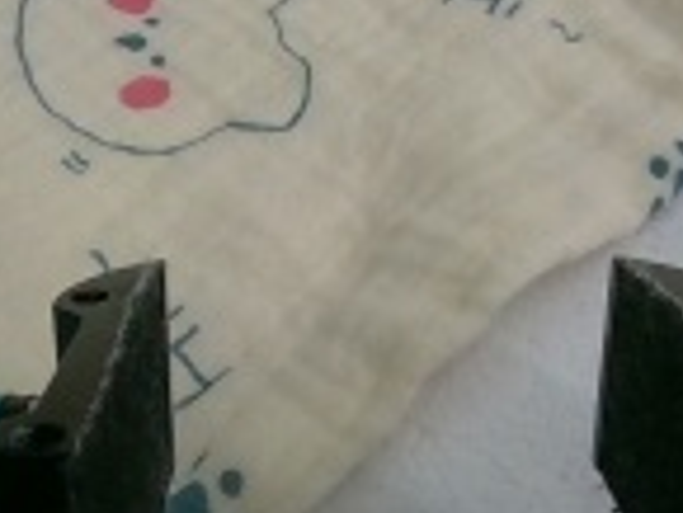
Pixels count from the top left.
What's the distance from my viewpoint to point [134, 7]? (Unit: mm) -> Approximately 185 millimeters.
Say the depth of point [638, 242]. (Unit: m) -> 0.16 meters, roughly.
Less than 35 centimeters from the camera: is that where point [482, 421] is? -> Yes
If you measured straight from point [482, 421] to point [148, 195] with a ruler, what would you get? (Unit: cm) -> Somewhere around 6 centimeters.
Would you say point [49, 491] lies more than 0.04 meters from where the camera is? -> Yes
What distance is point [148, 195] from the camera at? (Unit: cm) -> It's 16 centimeters away.
